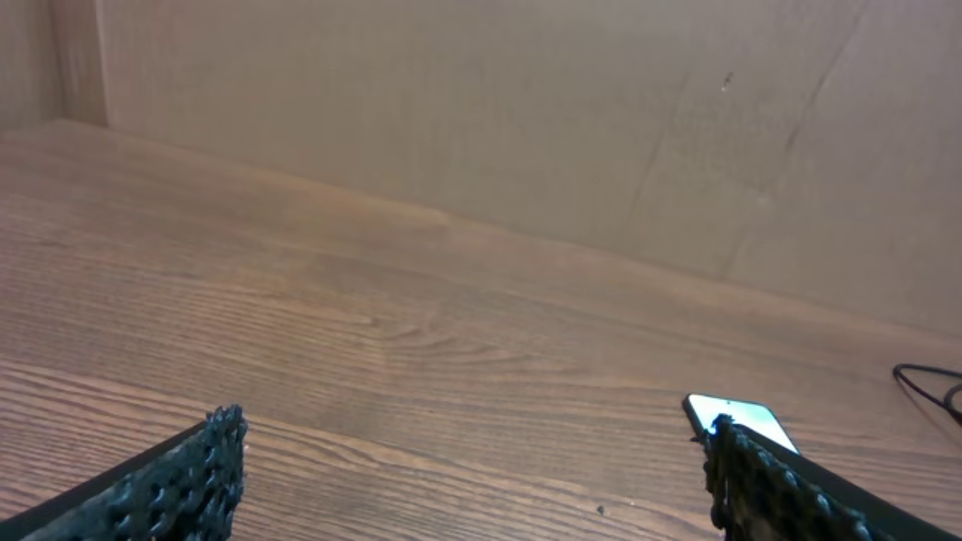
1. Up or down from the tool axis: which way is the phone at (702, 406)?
down
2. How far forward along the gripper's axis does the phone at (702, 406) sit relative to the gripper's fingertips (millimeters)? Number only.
236
